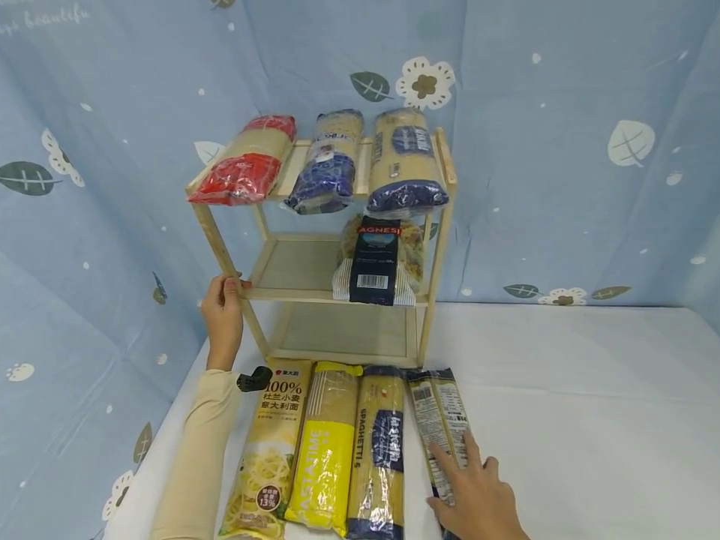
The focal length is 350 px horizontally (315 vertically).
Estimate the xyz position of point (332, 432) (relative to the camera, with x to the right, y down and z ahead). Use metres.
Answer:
(-0.044, 0.285, 0.548)

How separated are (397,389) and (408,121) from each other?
46.7 cm

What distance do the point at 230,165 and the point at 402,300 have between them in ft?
0.93

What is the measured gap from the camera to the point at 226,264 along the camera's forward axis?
488 mm

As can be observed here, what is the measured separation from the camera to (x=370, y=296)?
0.48 m

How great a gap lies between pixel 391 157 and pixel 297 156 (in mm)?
161

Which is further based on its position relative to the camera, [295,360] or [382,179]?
[295,360]

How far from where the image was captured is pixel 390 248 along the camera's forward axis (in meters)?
0.50

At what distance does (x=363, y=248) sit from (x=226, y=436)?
12.73 inches

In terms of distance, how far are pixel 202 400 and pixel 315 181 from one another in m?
0.32

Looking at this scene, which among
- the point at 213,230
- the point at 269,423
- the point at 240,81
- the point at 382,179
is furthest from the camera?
the point at 269,423

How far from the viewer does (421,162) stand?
363 mm

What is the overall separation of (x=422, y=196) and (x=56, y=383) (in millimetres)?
484

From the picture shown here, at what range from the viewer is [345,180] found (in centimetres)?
33.9

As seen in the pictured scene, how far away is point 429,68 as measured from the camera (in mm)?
473

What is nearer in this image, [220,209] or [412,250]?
[412,250]

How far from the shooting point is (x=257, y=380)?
0.47 meters

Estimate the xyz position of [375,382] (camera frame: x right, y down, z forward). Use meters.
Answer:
(0.026, 0.217, 0.608)

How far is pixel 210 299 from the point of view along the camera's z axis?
0.50 m

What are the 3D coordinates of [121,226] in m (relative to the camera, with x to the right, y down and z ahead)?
(-0.378, -0.076, 0.527)

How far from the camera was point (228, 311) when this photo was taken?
1.600 feet

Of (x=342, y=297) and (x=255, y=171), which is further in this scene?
(x=342, y=297)

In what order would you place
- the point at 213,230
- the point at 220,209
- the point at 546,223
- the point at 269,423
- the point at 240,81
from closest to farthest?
the point at 213,230, the point at 240,81, the point at 269,423, the point at 546,223, the point at 220,209
